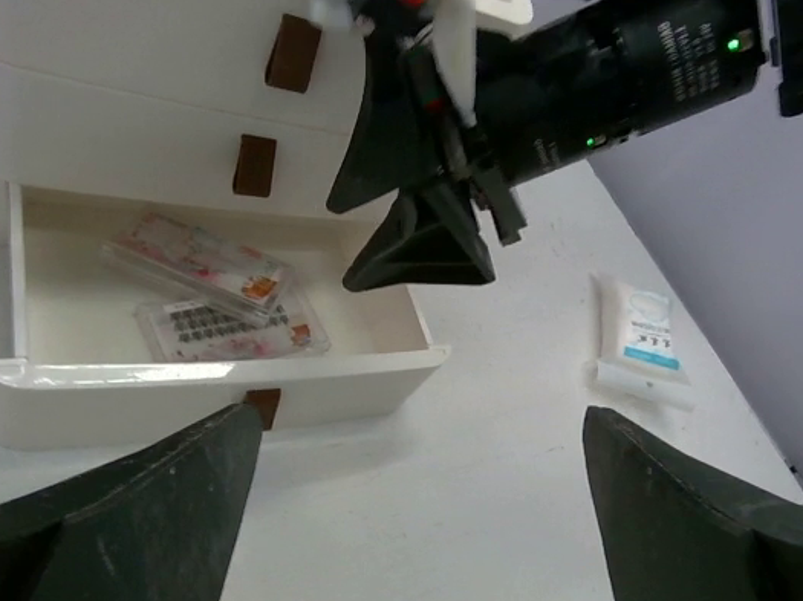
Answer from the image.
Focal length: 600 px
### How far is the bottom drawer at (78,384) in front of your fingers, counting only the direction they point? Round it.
In the pointing direction, the distance still to close between the jaws and the bottom drawer at (78,384) is 9 centimeters.

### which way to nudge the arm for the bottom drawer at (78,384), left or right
With respect to the fingers, the bottom drawer at (78,384) is located on the left.

